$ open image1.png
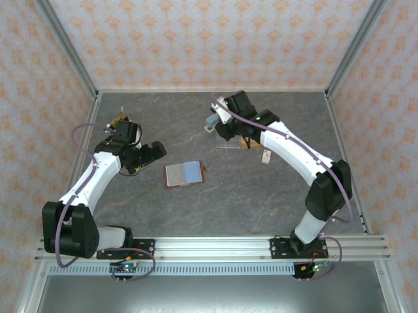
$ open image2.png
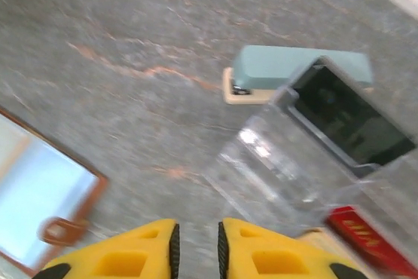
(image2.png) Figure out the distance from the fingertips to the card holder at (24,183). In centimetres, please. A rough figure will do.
It measures 25 cm.
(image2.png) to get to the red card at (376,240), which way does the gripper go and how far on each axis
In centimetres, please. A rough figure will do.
Estimate: 14 cm right, 11 cm down and 9 cm forward.
